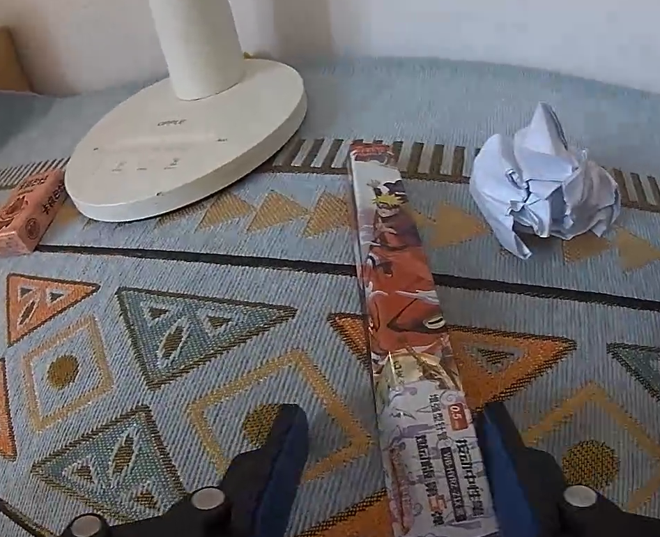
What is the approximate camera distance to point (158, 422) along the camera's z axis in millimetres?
134

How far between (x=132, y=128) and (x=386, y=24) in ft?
0.590

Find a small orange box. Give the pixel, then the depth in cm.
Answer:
(25, 222), 20.3 cm

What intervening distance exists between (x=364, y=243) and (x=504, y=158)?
6.1cm

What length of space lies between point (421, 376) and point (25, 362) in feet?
0.578

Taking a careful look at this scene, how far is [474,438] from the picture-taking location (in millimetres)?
100

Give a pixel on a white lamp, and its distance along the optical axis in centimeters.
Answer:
(189, 118), 23.5 centimeters

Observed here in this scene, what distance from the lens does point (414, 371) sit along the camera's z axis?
0.373 feet

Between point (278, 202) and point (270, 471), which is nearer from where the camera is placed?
point (270, 471)

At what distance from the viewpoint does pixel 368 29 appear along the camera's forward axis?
0.268 metres

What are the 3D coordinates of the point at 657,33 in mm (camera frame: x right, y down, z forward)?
(207, -165, 191)

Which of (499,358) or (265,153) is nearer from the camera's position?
(499,358)

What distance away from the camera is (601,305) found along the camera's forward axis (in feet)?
0.447

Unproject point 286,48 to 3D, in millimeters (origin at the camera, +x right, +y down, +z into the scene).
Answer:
(-37, -166, 294)

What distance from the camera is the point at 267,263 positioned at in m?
0.173

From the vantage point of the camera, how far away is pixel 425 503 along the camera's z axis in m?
0.092

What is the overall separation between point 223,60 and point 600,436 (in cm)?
27.1

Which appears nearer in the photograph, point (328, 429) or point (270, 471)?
point (270, 471)

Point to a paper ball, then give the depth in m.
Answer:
(544, 191), 0.129 m

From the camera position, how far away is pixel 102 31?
308mm

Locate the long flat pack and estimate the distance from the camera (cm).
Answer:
(419, 376), 11.2 cm
